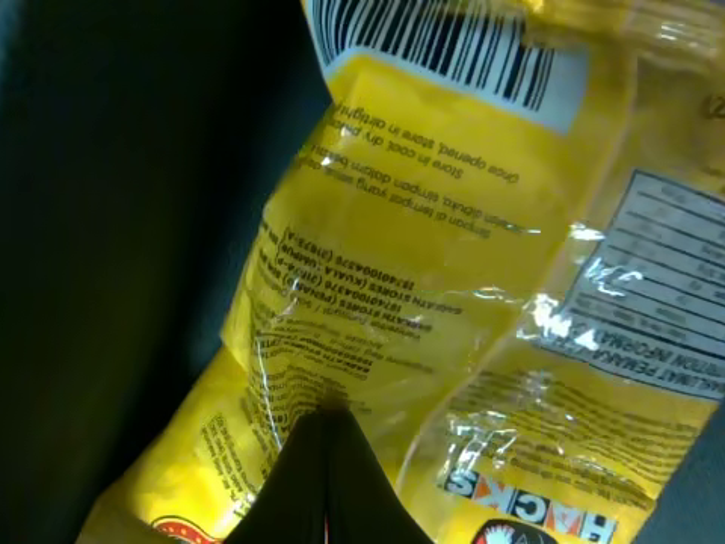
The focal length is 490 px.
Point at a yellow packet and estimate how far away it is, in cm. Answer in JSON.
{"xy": [493, 136], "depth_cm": 7.2}
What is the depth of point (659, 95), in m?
0.073
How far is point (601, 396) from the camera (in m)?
0.085
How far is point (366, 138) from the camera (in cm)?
7.2
